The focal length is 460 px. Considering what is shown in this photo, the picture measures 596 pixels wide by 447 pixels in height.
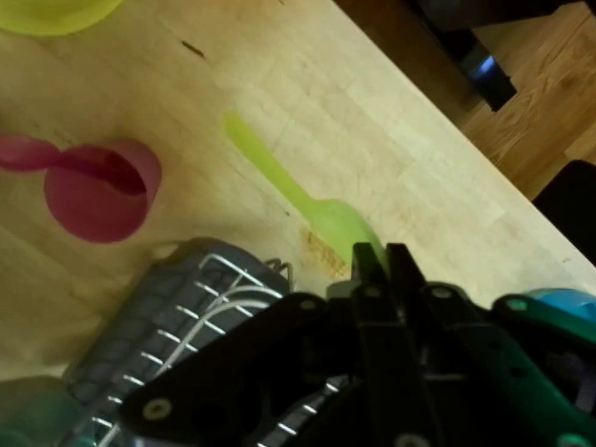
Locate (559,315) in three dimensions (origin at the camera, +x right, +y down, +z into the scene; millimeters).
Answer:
(67, 24, 117)

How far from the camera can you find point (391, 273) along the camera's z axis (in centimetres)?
15.3

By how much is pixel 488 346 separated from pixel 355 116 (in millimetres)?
334

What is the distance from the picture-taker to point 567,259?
46.8 centimetres

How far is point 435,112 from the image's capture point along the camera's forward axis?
40.9 cm

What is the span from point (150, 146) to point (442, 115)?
0.867ft

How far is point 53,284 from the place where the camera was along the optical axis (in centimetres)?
45.5

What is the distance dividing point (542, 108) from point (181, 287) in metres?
1.278

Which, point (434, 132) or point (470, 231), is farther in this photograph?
point (470, 231)

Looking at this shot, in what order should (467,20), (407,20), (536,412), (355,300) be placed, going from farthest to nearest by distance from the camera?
(407,20)
(467,20)
(355,300)
(536,412)

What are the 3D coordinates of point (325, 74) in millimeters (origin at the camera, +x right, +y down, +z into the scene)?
(23, -129, 394)

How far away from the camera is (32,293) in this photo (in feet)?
1.502

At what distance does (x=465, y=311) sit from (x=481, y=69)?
1.206 meters

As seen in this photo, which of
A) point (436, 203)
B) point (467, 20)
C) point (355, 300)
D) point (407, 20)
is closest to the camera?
point (355, 300)

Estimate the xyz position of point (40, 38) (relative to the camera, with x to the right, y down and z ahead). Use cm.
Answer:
(-21.3, -15.3, 37.6)

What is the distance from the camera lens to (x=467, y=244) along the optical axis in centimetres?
45.7

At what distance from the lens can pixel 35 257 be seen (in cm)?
44.4

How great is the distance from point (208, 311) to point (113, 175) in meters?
0.145

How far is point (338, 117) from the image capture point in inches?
16.01

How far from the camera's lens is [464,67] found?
1.163 meters

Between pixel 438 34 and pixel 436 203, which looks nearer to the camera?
pixel 436 203

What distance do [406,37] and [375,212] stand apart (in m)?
0.958

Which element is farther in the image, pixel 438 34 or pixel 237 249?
pixel 438 34
